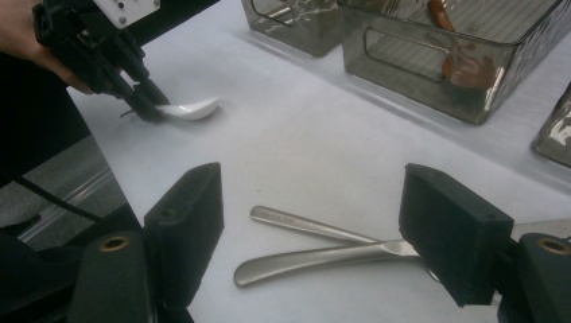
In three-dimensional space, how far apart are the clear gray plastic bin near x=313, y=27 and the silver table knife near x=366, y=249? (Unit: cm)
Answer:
24.4 centimeters.
